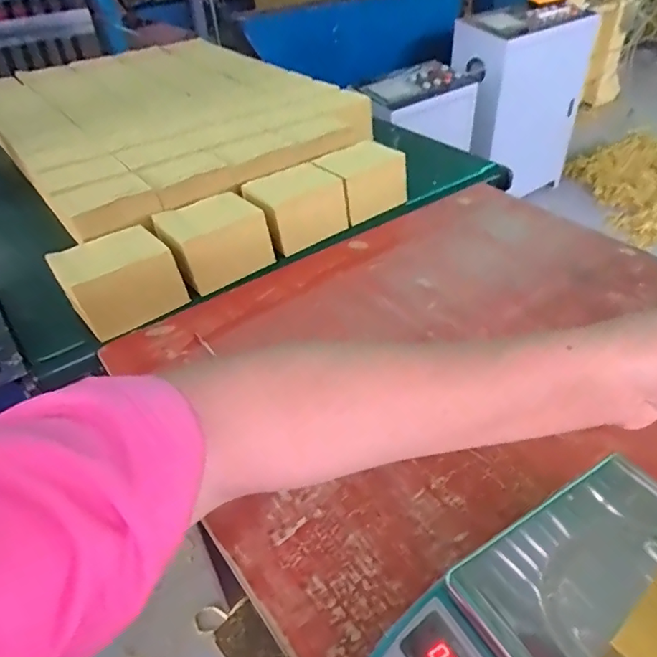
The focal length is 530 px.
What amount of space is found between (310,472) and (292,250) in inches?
29.65

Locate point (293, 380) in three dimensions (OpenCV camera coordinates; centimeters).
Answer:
(-1.8, 2.8, 28.0)

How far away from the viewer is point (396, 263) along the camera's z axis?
0.968 meters

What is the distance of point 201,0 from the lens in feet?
8.198

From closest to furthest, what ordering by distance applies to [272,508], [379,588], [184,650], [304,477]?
1. [304,477]
2. [379,588]
3. [272,508]
4. [184,650]

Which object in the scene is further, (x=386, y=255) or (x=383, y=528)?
(x=386, y=255)

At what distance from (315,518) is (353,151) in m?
0.763

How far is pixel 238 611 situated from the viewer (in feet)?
3.348

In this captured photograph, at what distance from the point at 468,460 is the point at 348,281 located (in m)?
0.420

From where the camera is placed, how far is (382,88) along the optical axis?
2.144 m

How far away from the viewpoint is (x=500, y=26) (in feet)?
8.023

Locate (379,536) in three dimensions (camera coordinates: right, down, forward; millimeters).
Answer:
(55, 226, 567)

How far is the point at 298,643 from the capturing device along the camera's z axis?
49.1 cm

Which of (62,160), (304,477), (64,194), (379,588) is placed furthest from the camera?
(62,160)

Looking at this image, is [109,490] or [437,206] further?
[437,206]

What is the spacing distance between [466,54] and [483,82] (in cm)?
14.5

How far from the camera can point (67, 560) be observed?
21.6 centimetres

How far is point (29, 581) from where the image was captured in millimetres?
206

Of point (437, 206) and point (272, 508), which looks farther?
point (437, 206)

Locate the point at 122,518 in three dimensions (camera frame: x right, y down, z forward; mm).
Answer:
(-90, 83, 229)

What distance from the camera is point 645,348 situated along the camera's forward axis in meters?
0.243

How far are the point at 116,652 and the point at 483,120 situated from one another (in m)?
2.470

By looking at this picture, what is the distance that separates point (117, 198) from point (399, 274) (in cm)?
52.1
